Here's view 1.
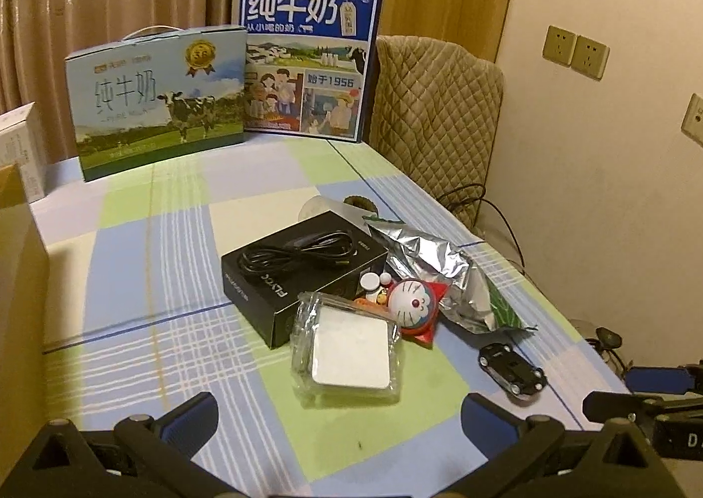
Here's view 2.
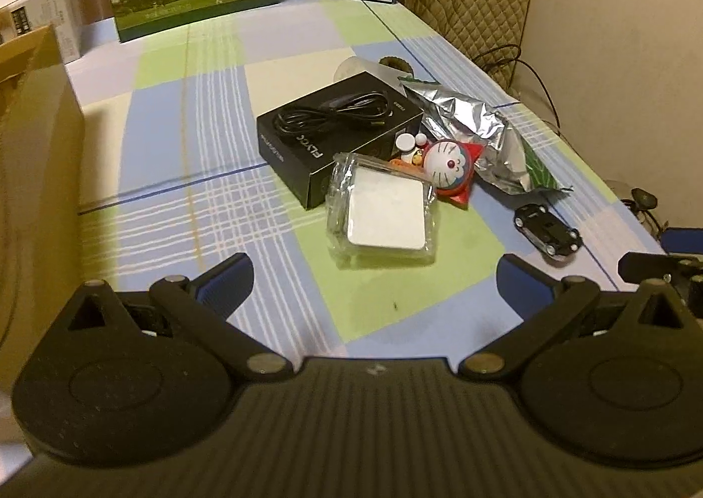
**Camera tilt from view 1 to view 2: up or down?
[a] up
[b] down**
b

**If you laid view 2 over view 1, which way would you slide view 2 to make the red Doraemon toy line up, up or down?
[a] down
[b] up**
a

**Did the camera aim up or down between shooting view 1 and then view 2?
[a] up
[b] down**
b

